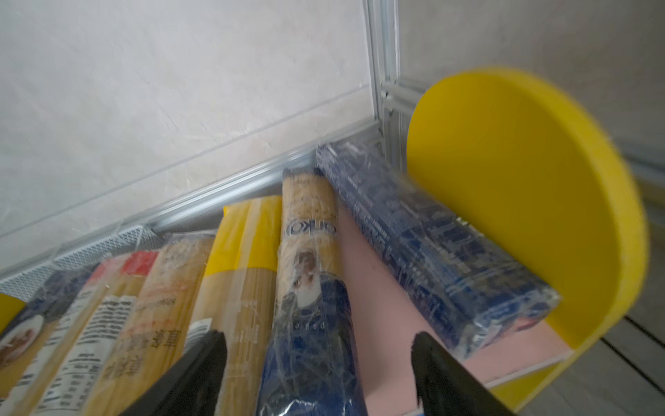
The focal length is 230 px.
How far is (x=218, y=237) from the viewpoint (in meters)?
0.268

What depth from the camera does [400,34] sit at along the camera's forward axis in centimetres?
32.6

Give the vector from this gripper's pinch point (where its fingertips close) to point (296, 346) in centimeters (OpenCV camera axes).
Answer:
(-1.3, 3.4, 5.8)

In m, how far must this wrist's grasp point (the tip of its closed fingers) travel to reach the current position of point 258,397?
0.083

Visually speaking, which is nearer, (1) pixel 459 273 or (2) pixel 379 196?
(1) pixel 459 273

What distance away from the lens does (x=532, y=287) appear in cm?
13.9

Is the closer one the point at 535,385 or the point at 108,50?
the point at 535,385

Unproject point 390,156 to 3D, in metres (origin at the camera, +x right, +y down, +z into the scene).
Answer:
(0.135, -0.091, 0.436)

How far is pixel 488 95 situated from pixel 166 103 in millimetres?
370

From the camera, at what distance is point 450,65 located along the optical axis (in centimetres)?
26.3

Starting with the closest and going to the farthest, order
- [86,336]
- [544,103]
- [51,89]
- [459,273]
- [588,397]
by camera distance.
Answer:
[544,103] < [459,273] < [86,336] < [588,397] < [51,89]

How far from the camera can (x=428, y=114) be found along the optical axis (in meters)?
0.209

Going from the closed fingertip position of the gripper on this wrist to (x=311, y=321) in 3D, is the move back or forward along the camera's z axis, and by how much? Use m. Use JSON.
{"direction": "forward", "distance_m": 0.069}

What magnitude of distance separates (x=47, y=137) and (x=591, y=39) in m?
0.552

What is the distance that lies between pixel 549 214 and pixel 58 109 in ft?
1.634

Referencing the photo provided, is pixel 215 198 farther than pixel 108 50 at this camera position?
Yes

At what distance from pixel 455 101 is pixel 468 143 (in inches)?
1.19

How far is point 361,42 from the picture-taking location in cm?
35.4

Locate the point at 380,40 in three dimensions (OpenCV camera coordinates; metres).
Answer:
(0.089, -0.227, 0.335)

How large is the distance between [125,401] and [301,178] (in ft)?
0.816

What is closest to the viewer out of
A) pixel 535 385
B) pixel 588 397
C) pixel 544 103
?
pixel 544 103

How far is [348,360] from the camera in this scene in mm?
145

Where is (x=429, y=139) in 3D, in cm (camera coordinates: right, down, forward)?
(10.6, -6.1, 22.0)

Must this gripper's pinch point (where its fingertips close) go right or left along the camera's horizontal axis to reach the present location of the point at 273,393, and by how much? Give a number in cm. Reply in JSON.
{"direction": "left", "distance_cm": 2.5}

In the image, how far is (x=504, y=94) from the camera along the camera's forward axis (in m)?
0.132

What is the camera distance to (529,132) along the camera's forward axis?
0.409 ft

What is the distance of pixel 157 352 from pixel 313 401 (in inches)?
5.41
